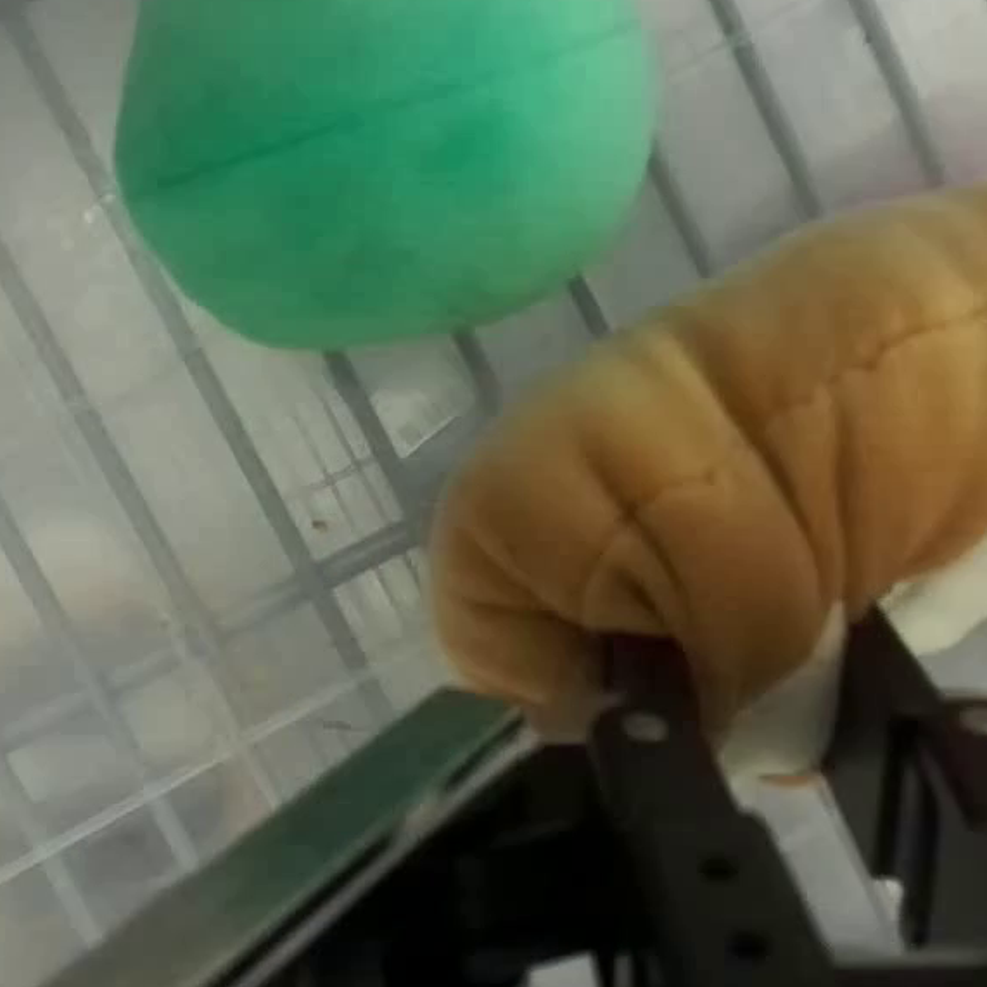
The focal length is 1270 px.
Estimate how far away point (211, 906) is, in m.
0.10
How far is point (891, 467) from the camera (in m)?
0.14
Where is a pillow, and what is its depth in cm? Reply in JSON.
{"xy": [894, 375], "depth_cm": 14.0}
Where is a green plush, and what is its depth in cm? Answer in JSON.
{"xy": [384, 133], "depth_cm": 14.4}
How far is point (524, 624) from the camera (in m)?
0.15
